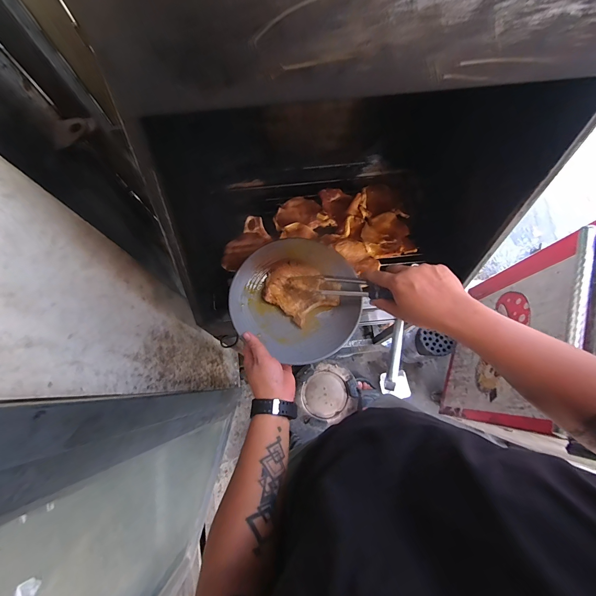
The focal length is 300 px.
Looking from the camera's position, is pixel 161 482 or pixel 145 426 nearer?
pixel 145 426

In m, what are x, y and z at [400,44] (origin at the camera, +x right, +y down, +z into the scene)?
(0.070, -0.174, 0.206)

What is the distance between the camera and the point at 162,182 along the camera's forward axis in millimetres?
298

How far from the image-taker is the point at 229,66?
204 millimetres

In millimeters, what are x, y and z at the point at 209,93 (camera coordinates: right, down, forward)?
(-64, -147, 215)

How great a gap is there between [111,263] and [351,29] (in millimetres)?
438

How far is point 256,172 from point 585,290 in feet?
2.87

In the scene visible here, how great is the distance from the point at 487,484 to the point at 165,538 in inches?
57.49

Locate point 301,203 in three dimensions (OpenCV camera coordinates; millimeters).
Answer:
(10, -250, 791)

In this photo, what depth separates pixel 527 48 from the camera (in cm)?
21.9

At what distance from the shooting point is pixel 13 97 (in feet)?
1.60

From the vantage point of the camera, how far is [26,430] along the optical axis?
10.95 inches

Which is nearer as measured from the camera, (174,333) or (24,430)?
(24,430)

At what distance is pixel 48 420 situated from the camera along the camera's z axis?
299 mm

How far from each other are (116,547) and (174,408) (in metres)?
1.32

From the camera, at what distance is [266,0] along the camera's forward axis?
177 millimetres

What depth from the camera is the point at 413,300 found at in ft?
1.42

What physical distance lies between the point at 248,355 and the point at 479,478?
378 mm

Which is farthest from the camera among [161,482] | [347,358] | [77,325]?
[347,358]

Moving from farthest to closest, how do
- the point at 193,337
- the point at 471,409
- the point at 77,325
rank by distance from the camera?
1. the point at 471,409
2. the point at 193,337
3. the point at 77,325

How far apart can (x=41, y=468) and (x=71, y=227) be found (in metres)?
0.28

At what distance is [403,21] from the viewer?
0.19 meters

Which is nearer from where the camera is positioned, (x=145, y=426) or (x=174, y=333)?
(x=145, y=426)
